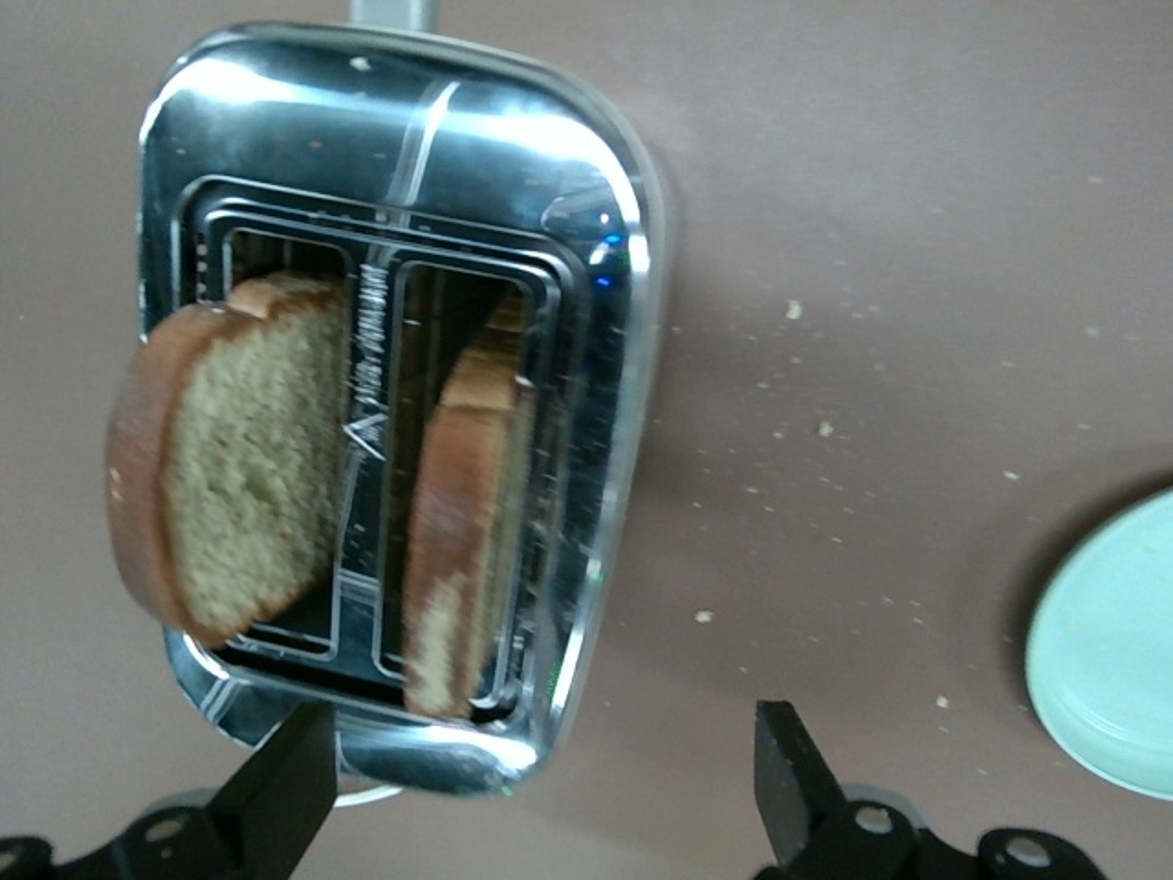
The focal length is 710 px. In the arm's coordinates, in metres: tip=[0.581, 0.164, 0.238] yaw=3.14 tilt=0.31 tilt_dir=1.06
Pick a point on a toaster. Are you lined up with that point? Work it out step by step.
Toaster: at (429, 169)
Where the gripper would land: (588, 581)
Error right in the picture ≈ -0.038 m
Error up in the picture ≈ 0.120 m
Picture right, in the arm's axes = (cos(yaw), sin(yaw)) = (cos(3.14), sin(3.14)) = (-1.000, 0.002)
Picture up, in the arm's axes = (-sin(yaw), cos(yaw)) = (-0.002, -1.000)
Move = error right × picture right + error up × picture up = -0.038 × (-1.000, 0.002) + 0.120 × (-0.002, -1.000) = (0.038, -0.120) m
Target = tip + move = (0.581, 0.164) + (0.038, -0.120) = (0.619, 0.044) m
Length of the move = √(0.038² + (-0.120)²) = 0.126 m
Lined up (within 0.02 m)? 0.126 ≥ 0.02, so no
